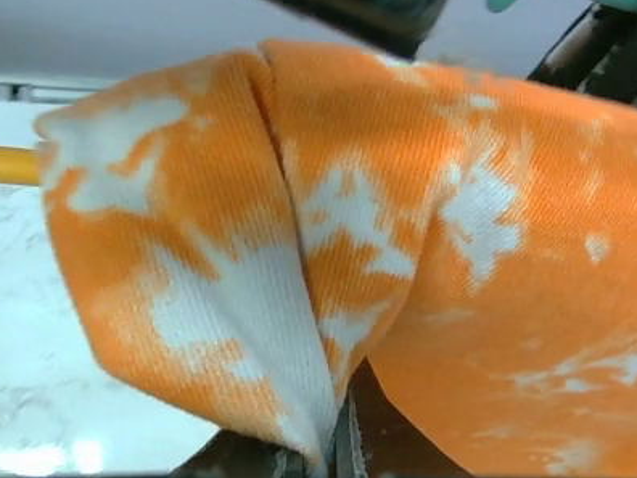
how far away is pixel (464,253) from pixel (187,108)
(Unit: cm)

6 centimeters

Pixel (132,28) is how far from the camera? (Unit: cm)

63 centimeters

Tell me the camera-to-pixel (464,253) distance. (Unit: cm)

12 centimeters

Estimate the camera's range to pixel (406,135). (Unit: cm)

11 centimeters

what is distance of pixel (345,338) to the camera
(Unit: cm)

10 centimeters

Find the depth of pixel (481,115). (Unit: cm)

12 centimeters

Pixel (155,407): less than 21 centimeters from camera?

no

